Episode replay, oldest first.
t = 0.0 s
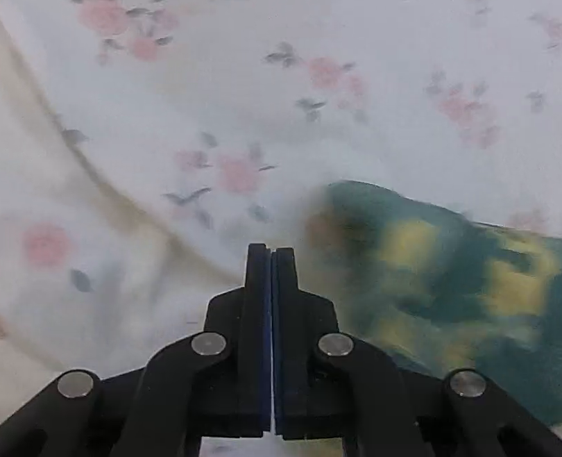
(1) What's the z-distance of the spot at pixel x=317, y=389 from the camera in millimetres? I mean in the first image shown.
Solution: 81 millimeters
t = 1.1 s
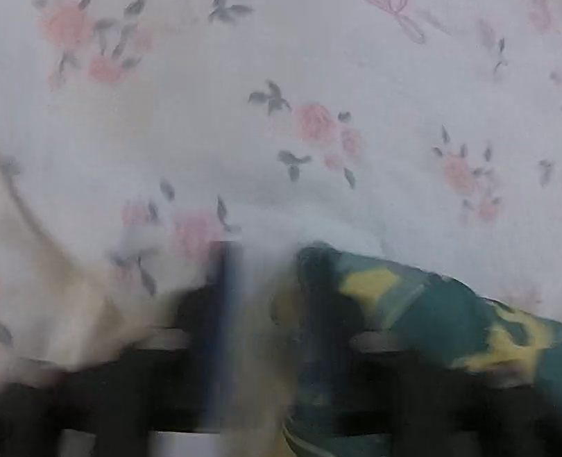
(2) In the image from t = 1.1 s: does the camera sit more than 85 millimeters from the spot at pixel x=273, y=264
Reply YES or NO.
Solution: YES
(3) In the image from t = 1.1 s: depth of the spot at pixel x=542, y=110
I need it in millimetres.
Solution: 258 millimeters
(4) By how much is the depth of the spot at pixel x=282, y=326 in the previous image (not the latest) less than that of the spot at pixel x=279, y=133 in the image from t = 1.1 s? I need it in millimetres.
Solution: 90 millimeters
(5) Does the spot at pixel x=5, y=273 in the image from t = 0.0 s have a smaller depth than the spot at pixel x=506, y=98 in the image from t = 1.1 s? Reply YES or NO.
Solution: YES
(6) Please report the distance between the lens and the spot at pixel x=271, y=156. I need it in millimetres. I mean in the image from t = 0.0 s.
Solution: 203 millimeters
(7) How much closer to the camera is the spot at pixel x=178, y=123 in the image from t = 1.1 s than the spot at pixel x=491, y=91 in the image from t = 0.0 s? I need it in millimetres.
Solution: 83 millimeters
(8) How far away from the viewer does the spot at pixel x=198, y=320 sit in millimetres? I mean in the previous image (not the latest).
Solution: 185 millimeters
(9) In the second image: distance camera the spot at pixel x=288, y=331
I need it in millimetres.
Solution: 172 millimeters
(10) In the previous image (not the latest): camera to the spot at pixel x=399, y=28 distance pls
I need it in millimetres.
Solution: 234 millimeters
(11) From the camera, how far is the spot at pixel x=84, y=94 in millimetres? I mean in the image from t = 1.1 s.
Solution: 154 millimeters
